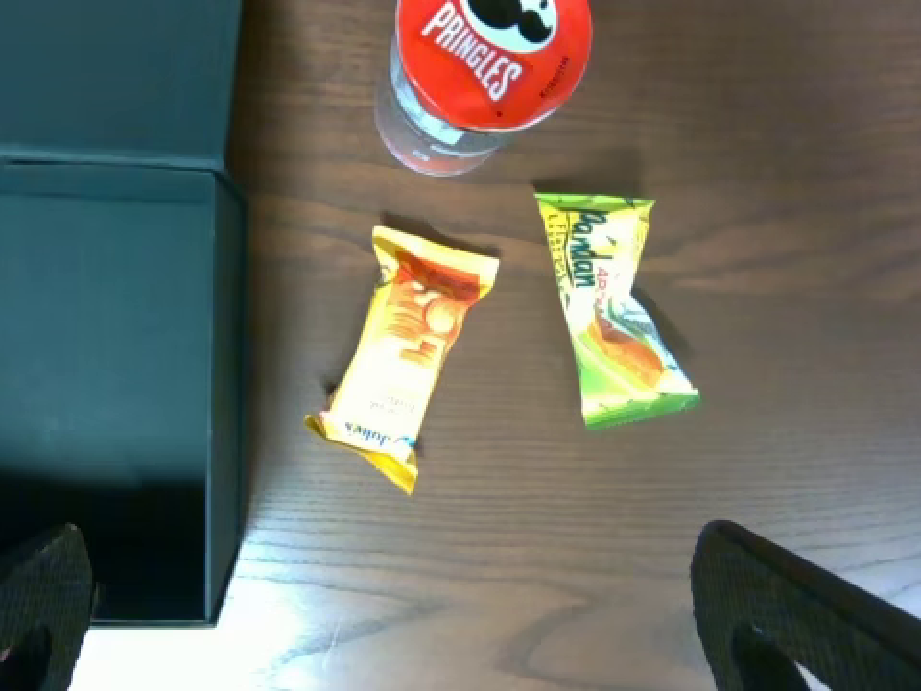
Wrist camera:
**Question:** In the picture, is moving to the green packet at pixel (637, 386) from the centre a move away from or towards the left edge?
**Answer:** away from

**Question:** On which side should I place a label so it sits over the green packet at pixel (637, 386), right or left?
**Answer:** right

